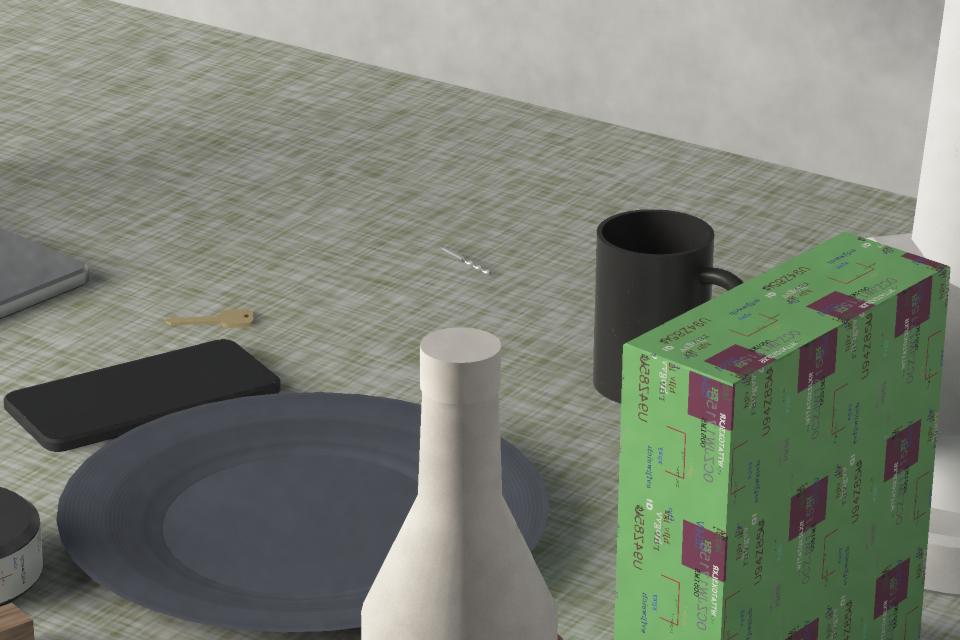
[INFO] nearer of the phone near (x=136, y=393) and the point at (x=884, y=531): point at (x=884, y=531)
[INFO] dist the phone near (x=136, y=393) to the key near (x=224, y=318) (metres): 0.12
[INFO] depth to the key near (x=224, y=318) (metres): 1.79
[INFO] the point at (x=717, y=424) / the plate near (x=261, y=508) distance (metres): 0.40
